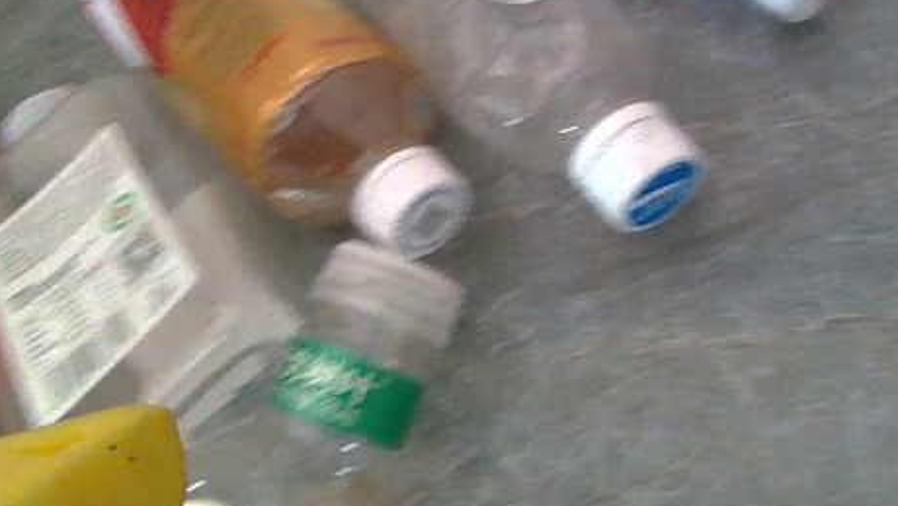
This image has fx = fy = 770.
Q1. Looking at this frame, should the TCP go left to align with the label near column 88, row 266?
A1. Yes

Q2. Would a 73 mm advance of the TCP along its approach vector fall short of the label near column 88, row 266?
A2. Yes

